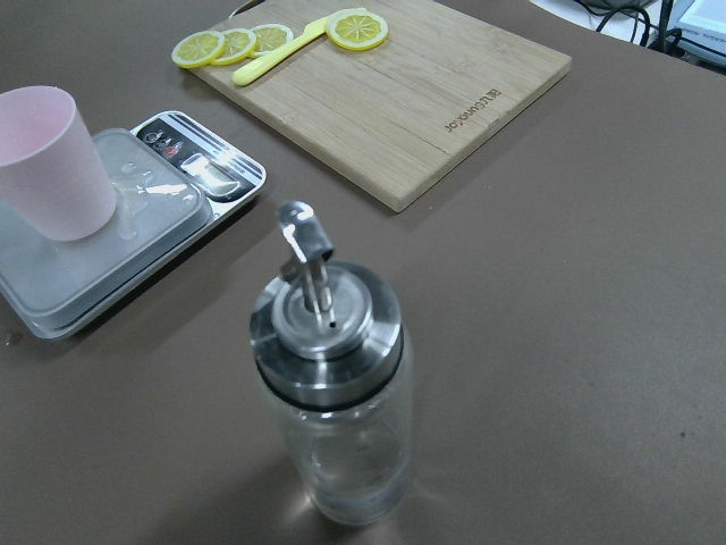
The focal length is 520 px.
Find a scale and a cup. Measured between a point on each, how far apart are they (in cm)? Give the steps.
Scale: at (179, 181), depth ≈ 40.1 cm
Cup: at (53, 176), depth ≈ 32.0 cm
Gap in the image plane ≈ 5.0 cm
Depth gap = 40.1 − 32.0 = 8.1 cm
Straight-line distance = √(gap in the image plane² + depth gap²) = √(5.0² + 8.1²) = 9.5 cm
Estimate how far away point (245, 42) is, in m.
0.529
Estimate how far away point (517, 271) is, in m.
0.373
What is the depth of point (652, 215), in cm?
39.1
